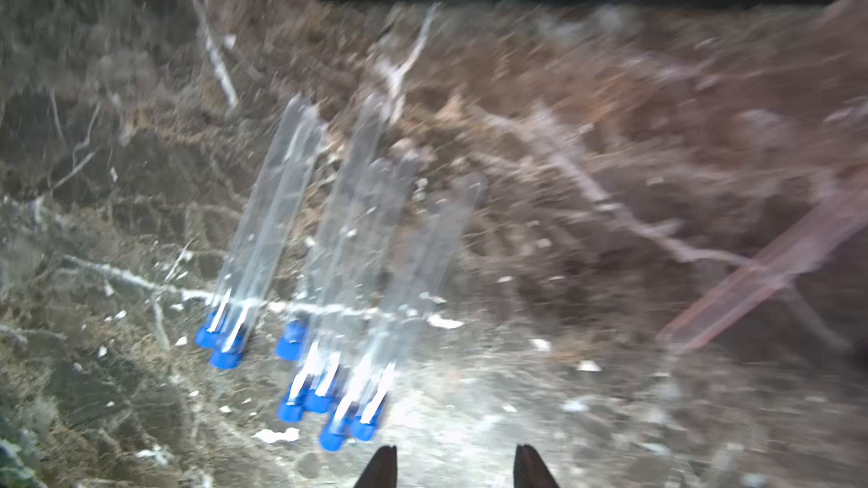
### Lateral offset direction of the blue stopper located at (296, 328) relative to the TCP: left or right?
Left, as far as I can tell.

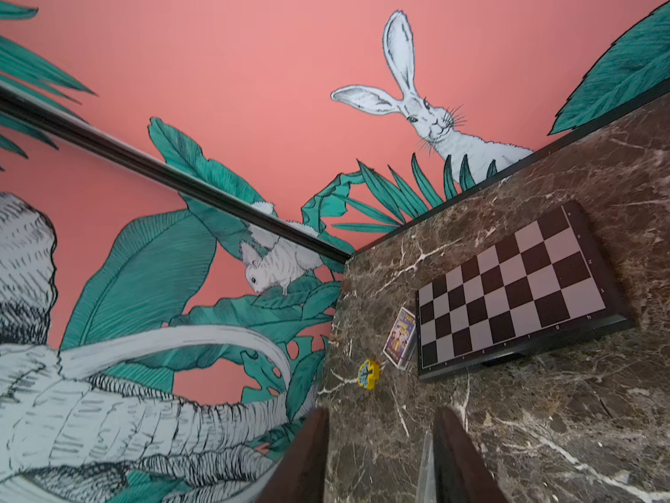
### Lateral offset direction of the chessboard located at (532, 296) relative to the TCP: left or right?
Right, as far as I can tell.

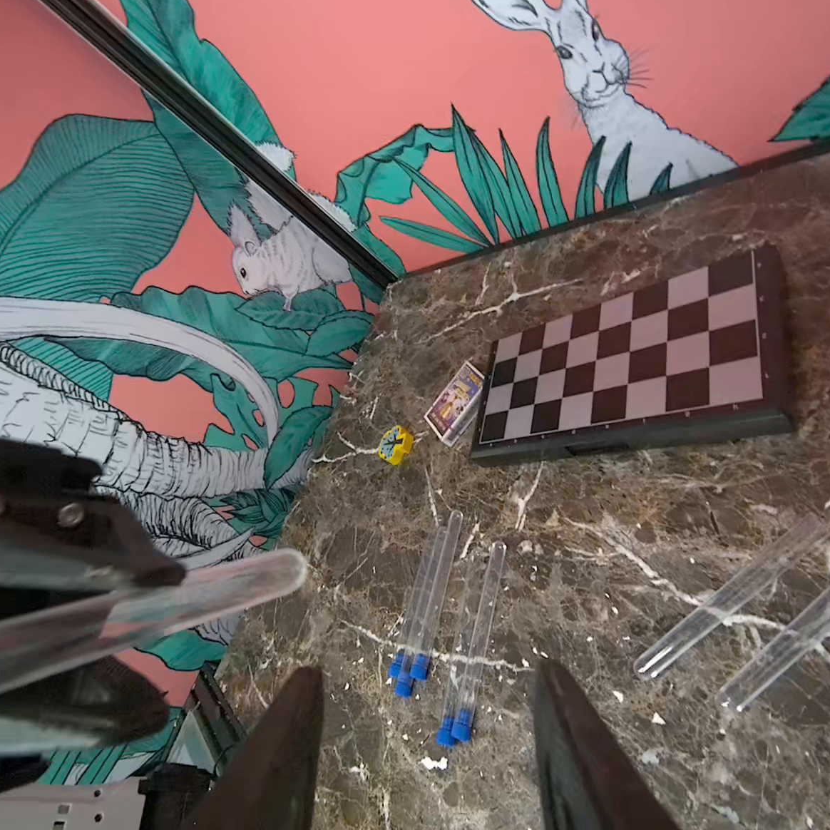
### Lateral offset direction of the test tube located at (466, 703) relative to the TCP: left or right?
Right, as far as I can tell.

